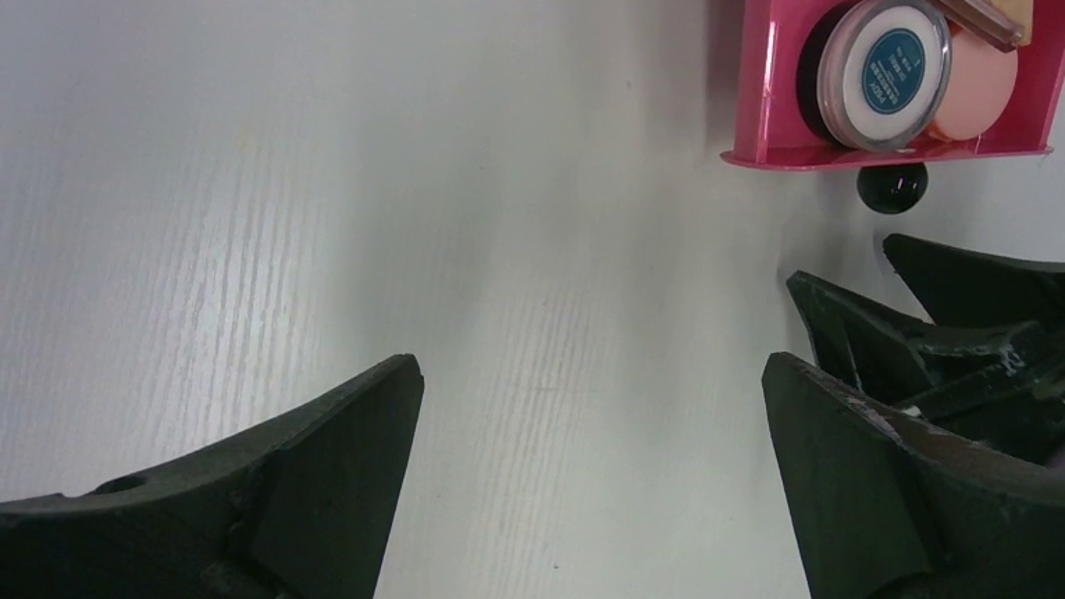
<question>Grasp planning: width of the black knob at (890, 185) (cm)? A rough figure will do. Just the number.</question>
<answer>3</answer>
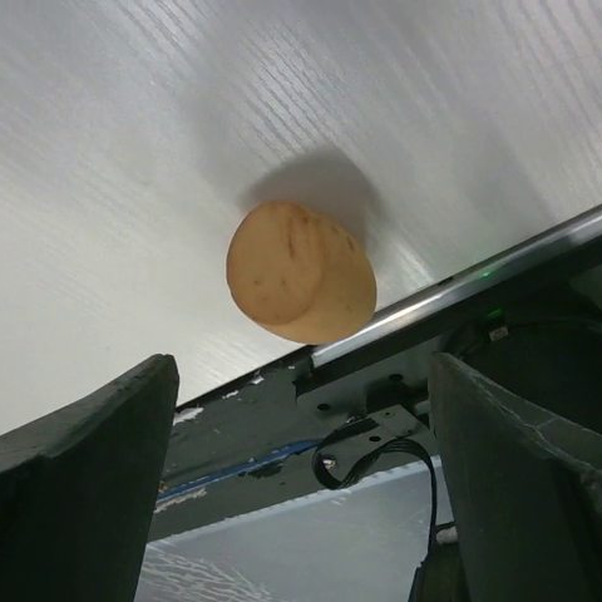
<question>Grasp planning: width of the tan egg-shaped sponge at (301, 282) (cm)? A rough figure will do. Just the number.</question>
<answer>5</answer>
